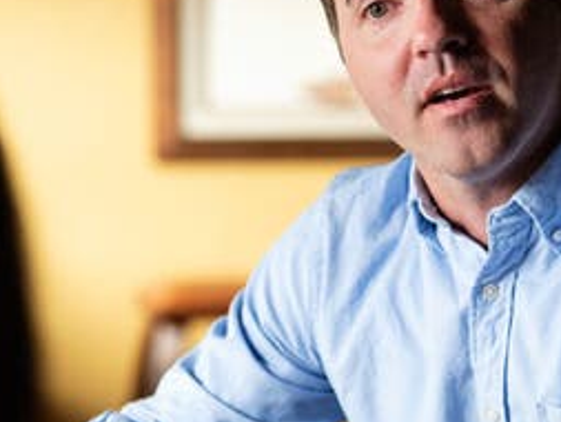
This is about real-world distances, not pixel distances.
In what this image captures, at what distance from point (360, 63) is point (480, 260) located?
9.3 inches

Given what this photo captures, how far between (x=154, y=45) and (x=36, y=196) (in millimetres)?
507

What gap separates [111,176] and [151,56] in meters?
0.34

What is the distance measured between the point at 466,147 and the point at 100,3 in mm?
2394

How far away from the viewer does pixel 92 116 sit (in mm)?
3556

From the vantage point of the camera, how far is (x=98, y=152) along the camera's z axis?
357 centimetres

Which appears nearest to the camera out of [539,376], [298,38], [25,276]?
[25,276]

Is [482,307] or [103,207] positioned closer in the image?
[482,307]

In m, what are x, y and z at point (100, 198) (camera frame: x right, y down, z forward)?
(-0.48, -0.03, 3.59)

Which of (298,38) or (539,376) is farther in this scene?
(298,38)

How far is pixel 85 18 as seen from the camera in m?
3.54

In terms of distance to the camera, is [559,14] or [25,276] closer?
[25,276]

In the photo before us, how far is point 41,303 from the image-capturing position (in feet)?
1.51

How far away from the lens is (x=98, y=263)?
3.63 meters

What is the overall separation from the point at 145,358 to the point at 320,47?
3.19 ft

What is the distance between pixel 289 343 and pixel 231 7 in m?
2.21

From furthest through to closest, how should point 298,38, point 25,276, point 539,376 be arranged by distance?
point 298,38
point 539,376
point 25,276

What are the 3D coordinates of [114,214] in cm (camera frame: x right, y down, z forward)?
(-45, 1, 360)

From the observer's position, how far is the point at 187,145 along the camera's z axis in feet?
11.7

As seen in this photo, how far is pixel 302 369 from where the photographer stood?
4.73ft

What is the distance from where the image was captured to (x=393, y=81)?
1.33 meters

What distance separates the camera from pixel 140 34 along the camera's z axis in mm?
3542

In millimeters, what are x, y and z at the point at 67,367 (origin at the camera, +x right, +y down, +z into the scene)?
(-588, 431, 3670)
